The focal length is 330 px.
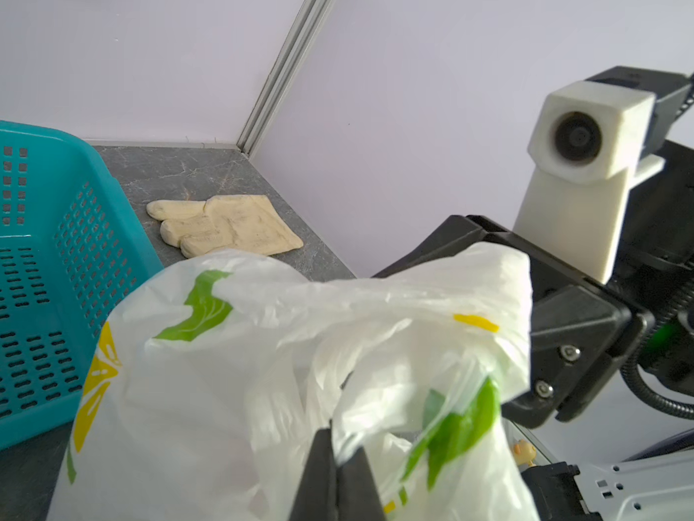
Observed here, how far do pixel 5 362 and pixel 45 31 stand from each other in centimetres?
35.8

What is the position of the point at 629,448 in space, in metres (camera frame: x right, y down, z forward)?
(0.529, 0.330, 0.661)

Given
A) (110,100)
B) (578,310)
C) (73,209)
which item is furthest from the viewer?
(110,100)

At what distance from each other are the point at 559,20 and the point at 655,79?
21.12 inches

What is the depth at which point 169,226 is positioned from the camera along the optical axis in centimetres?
44.8

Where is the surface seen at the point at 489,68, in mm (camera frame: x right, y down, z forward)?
(246, -311, 591)

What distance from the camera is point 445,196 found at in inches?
26.32

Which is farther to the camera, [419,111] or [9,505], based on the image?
[419,111]

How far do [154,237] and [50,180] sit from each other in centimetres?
13.4

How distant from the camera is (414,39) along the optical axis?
623 mm

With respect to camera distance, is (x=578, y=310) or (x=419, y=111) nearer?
(x=578, y=310)

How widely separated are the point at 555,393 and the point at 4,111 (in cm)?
61.3

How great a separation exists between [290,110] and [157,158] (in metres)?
0.320

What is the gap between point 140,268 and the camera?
0.901ft

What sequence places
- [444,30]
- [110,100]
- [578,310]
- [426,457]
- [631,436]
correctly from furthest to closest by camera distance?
[631,436] → [444,30] → [110,100] → [578,310] → [426,457]

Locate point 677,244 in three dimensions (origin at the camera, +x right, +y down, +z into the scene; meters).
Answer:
(0.164, -0.007, 0.176)

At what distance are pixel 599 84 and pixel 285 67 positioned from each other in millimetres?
693

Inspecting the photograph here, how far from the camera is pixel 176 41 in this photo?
505 mm

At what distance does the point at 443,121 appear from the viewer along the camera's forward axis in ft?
2.092

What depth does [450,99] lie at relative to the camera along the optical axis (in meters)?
0.625

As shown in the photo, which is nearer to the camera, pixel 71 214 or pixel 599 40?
pixel 71 214

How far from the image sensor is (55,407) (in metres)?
0.180

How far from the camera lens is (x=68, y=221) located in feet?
1.058
